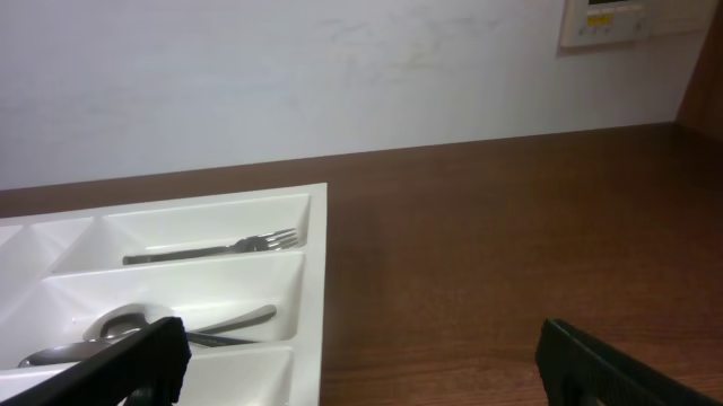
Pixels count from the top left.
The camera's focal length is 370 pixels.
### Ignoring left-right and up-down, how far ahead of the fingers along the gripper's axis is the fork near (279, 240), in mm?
294 mm

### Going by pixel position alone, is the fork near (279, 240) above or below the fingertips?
Above

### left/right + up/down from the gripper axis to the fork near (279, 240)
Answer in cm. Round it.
Left: 9 cm, then down: 15 cm

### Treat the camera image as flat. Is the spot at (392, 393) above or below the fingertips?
Below

